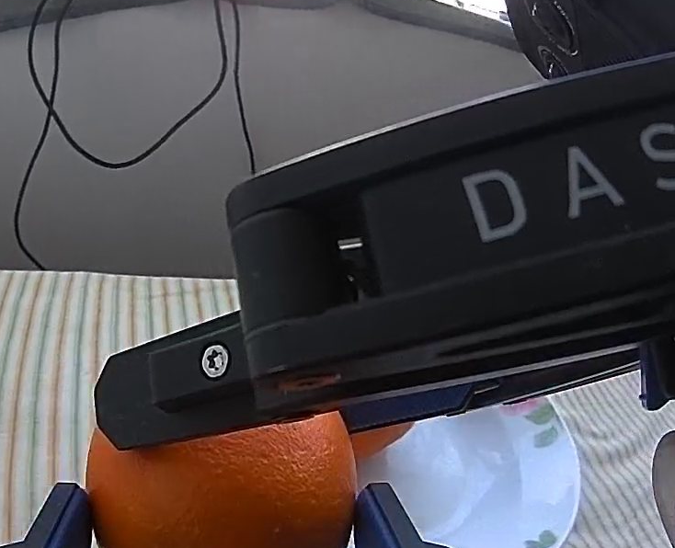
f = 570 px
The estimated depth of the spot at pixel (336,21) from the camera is 19 inches.
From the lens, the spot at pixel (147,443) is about 4 inches away.
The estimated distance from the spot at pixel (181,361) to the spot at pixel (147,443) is 1 inch.
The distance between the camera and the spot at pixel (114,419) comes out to 4 inches.
